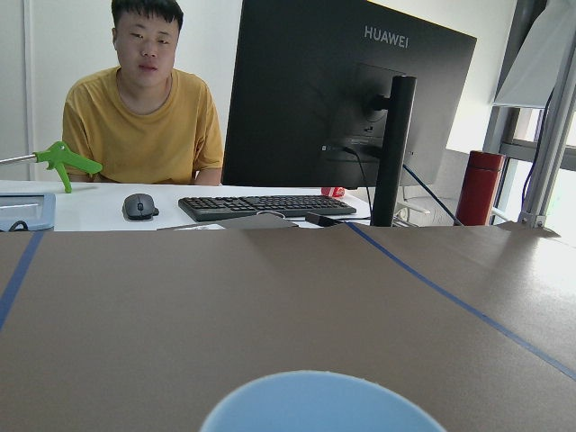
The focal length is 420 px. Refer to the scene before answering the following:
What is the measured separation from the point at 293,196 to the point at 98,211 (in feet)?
1.587

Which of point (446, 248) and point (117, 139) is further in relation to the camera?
point (117, 139)

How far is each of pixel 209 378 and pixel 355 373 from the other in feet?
0.335

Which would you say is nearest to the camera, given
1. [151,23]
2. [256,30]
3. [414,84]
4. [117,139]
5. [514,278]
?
[514,278]

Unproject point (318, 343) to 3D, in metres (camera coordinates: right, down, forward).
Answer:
(0.024, 0.101, 0.326)

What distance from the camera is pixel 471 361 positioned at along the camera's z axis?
0.326m

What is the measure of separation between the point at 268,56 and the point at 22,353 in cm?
49.5

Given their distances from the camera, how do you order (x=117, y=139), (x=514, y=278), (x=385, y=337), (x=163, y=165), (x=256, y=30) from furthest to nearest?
(x=163, y=165), (x=117, y=139), (x=256, y=30), (x=514, y=278), (x=385, y=337)

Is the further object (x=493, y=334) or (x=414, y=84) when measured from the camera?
(x=414, y=84)

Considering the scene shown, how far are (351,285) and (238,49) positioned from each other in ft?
1.231

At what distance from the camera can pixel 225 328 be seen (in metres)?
0.330

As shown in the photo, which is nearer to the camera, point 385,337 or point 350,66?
point 385,337

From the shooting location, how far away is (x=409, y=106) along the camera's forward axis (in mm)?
680

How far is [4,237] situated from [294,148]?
0.420 m

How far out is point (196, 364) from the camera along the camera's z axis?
28.3 centimetres

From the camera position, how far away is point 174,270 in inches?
16.61

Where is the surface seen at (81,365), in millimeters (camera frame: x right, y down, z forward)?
(-133, 98, 267)

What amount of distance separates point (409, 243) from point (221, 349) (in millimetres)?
377

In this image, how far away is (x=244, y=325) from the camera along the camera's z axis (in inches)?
13.30

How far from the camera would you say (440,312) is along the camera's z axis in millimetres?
401

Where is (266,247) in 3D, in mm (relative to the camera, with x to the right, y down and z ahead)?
(-26, 42, 517)

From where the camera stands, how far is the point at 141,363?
27.7 centimetres

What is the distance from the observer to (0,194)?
80.4 cm
